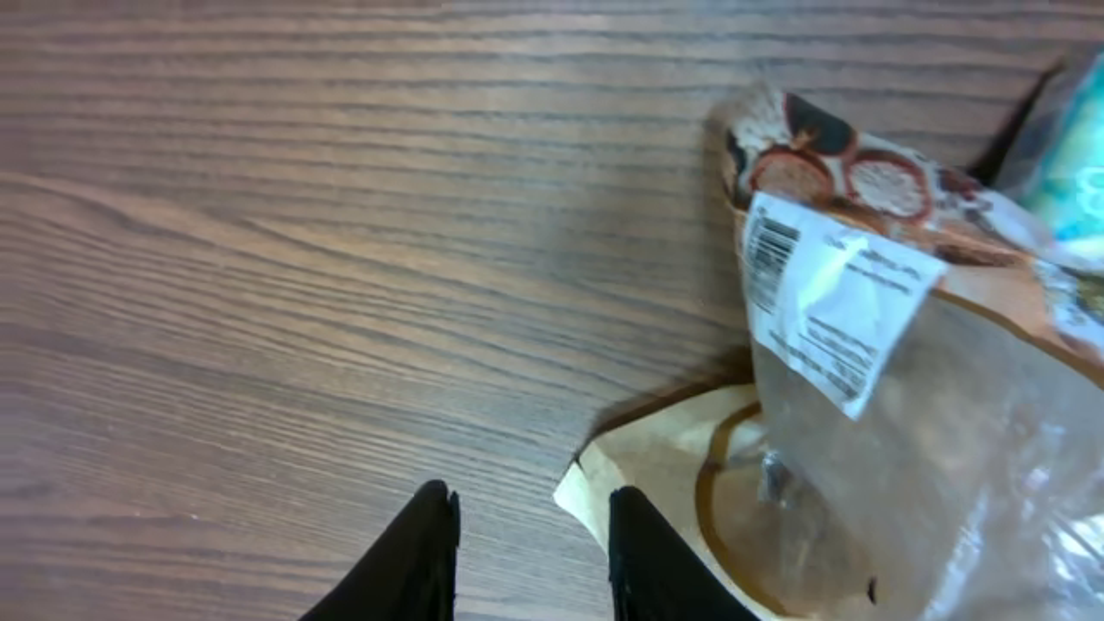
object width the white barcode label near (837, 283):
4.3cm
